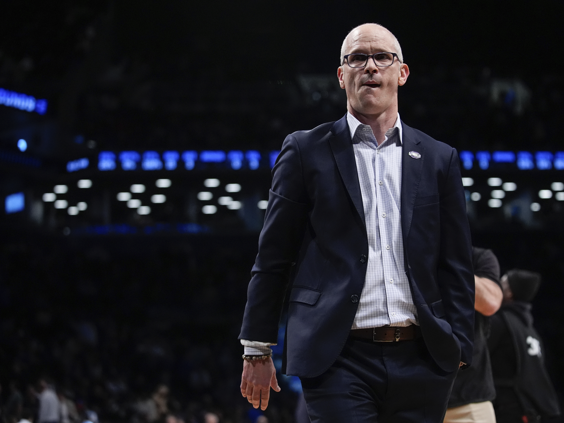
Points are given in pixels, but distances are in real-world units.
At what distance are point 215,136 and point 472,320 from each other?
22312mm

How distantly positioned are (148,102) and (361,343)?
25.6 metres

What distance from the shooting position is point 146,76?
27.7m

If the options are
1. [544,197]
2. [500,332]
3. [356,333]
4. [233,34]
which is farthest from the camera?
[233,34]

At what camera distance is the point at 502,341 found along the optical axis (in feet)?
16.0

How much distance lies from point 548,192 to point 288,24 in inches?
504

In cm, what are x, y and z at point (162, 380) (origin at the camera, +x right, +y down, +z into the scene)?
(-266, 376, 1669)

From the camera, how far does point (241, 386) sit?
2.58 metres

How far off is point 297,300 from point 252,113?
78.8 feet

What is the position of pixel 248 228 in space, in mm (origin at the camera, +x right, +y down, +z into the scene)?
(-1147, 574, 25447)

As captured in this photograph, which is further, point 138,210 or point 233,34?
point 233,34

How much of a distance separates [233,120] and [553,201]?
1132cm

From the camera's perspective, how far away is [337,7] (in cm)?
3109

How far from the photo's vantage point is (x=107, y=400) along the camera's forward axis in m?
14.1

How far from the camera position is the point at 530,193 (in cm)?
2557

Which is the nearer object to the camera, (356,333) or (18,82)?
(356,333)

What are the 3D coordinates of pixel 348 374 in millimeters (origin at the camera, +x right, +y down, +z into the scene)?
(214, 521, 2389)

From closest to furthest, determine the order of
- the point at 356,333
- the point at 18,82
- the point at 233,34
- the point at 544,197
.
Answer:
the point at 356,333
the point at 18,82
the point at 544,197
the point at 233,34

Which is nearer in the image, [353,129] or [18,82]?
[353,129]

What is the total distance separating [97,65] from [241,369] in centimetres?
1362

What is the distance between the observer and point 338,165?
258 centimetres

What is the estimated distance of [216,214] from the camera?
84.5 ft

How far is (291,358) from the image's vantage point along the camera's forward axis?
2.47 metres
